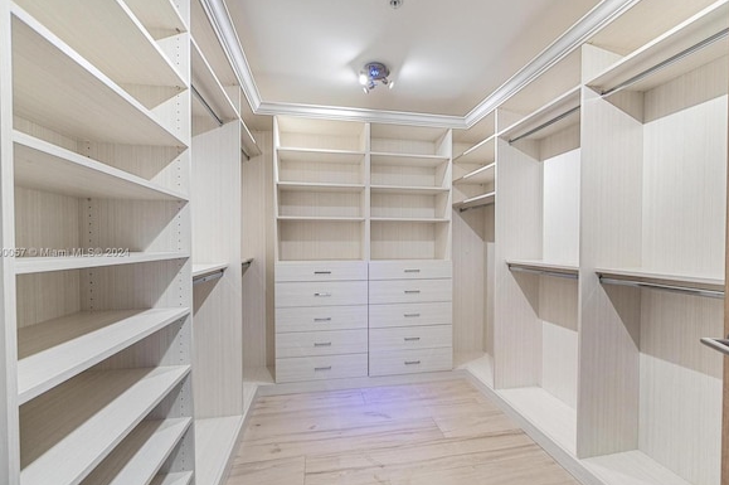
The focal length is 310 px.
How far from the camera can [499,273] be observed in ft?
7.76

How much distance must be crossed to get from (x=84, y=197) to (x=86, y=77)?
0.63m

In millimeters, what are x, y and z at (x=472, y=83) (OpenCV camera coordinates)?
(829, -1200, 2408)

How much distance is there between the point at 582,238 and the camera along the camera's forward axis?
63.0 inches

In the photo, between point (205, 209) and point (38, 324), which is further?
point (205, 209)

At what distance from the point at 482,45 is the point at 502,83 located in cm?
50

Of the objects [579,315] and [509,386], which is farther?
[509,386]

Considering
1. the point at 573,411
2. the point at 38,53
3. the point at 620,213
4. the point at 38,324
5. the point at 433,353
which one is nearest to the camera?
the point at 38,53

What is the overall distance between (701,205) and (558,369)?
1.38 metres

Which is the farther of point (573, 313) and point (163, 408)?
point (573, 313)

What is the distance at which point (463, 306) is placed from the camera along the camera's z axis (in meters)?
3.20

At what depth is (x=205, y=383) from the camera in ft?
6.60

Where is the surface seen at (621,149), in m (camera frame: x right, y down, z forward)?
(1.34, -0.48, 1.61)

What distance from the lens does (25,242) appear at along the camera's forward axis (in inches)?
40.7

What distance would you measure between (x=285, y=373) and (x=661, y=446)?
2.35 metres

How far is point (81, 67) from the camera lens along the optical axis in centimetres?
73

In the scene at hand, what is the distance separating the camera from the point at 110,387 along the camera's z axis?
3.61ft

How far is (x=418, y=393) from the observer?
2458 millimetres

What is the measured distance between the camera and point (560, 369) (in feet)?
7.17

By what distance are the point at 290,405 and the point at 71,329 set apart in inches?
66.2

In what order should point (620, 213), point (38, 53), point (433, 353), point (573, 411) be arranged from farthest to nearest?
point (433, 353), point (573, 411), point (620, 213), point (38, 53)

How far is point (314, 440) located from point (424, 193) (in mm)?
2237

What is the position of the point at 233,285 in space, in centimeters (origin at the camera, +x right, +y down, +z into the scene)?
(-85, 28, 206)
